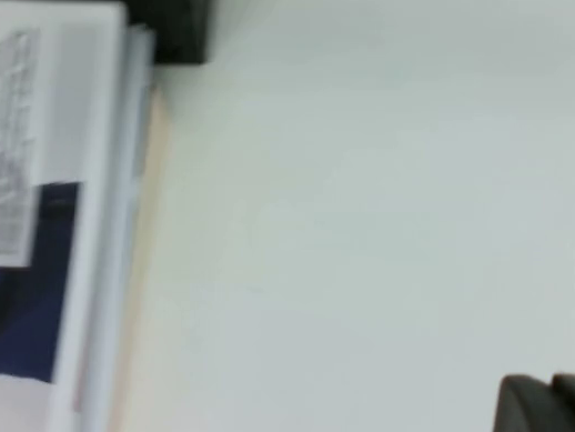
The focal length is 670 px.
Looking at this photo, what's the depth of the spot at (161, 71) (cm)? Approximately 36.1 cm.
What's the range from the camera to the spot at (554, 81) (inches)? Looks like 14.5 in.
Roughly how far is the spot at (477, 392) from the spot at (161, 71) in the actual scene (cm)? 23.1 cm or so.
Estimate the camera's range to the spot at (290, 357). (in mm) 330 mm from the camera.
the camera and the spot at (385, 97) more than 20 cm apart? yes
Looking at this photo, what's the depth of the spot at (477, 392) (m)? Its depth is about 0.330 m.
